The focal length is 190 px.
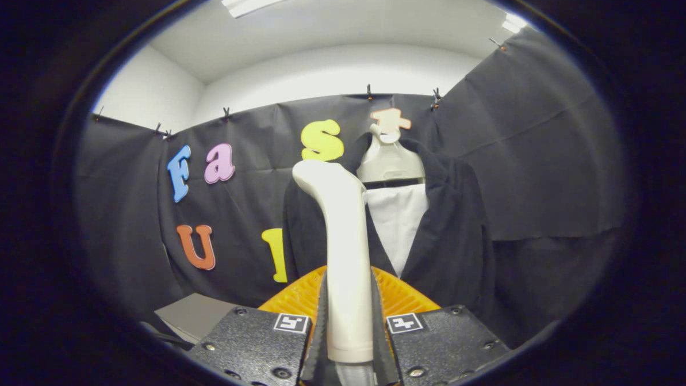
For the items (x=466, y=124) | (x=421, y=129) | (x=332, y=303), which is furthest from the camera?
(x=421, y=129)

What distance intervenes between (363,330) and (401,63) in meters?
1.375

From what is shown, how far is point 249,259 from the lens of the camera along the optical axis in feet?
2.451

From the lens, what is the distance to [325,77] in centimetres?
85.5

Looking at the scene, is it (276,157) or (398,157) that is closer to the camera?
(398,157)

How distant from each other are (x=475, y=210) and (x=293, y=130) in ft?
2.637

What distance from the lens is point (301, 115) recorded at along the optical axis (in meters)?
0.806

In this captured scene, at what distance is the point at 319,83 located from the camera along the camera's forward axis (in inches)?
33.43

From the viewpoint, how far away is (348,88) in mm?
850

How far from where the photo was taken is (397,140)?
1.150 feet

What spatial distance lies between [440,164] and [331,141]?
56.4cm

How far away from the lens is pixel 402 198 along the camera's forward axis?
1.022ft

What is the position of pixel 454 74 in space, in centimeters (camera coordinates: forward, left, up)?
(85.7, -78.0, 97.9)

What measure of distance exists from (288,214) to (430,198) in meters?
0.258

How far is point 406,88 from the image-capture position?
85.8 cm

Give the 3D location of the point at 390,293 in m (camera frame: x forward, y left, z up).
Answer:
(0.093, -0.028, -0.070)

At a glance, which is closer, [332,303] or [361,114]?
[332,303]

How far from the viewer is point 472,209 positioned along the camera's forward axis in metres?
0.300

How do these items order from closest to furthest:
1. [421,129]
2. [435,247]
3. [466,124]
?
1. [435,247]
2. [466,124]
3. [421,129]

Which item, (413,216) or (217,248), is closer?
(413,216)

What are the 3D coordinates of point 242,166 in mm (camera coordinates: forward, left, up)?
(784, 479, 143)

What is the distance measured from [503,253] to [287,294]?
720 mm

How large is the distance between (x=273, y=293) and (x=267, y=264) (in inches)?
7.36
